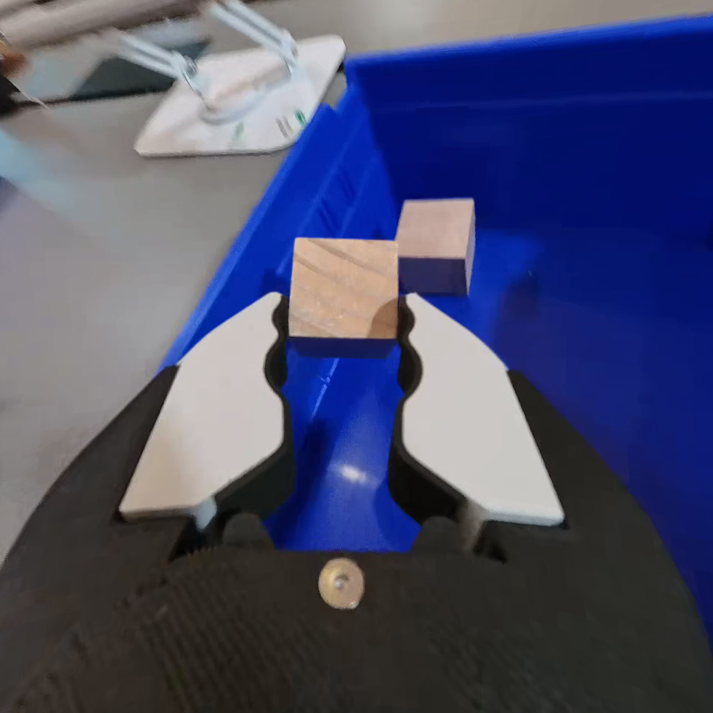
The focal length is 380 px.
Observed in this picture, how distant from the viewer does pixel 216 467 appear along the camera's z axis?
0.233 ft

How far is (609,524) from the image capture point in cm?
6.7

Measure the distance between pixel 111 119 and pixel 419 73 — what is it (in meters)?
0.493

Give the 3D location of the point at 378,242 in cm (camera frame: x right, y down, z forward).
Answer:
(0.7, -4.3, 13.8)

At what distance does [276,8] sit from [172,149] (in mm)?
261

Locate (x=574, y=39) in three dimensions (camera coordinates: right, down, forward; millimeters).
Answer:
(86, -126, 142)

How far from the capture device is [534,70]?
0.157m

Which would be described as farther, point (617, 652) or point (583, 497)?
point (583, 497)

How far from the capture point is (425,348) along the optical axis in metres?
0.103

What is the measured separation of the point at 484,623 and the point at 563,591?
1.5cm

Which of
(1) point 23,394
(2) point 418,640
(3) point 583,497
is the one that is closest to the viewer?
(2) point 418,640

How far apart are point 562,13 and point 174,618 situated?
1.457 feet

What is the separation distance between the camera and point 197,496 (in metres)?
0.067

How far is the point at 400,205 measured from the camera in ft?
0.835

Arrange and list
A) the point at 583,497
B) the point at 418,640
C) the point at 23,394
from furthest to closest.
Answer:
the point at 23,394 > the point at 583,497 > the point at 418,640

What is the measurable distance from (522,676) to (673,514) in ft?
0.529

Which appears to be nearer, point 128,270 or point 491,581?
point 491,581

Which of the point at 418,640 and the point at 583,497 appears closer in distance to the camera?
the point at 418,640

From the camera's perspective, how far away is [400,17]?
36.1 cm

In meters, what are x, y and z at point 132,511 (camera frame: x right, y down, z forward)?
(-0.037, 0.025, 0.064)

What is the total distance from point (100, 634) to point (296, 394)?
159mm

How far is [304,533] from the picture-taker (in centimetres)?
20.4

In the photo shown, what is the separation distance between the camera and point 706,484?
165 mm
